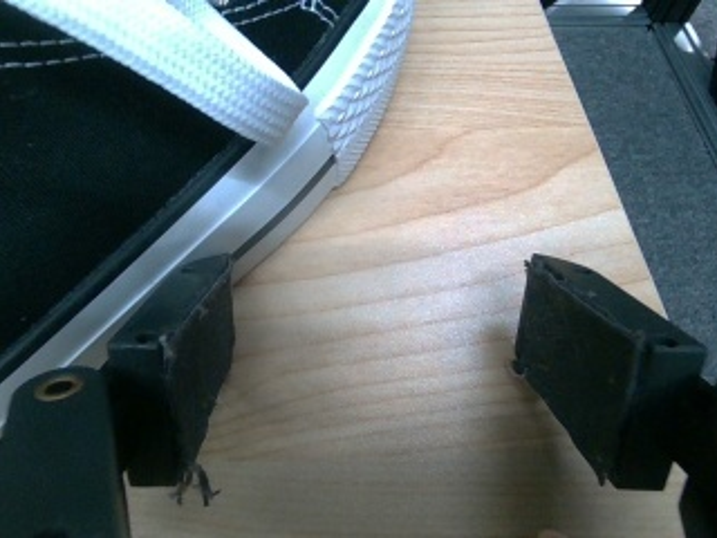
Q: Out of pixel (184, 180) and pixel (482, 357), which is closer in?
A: pixel (184, 180)
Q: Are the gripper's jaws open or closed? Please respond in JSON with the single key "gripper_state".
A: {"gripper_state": "open"}
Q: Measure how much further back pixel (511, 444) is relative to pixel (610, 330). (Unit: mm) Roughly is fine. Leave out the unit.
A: 30
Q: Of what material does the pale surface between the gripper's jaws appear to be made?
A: Wood or wood laminate
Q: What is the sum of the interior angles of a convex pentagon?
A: 540 degrees
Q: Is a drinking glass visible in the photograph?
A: No, none is visible.
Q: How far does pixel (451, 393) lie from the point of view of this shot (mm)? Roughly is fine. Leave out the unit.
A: 104
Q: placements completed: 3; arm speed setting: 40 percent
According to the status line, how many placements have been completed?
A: 3 placements
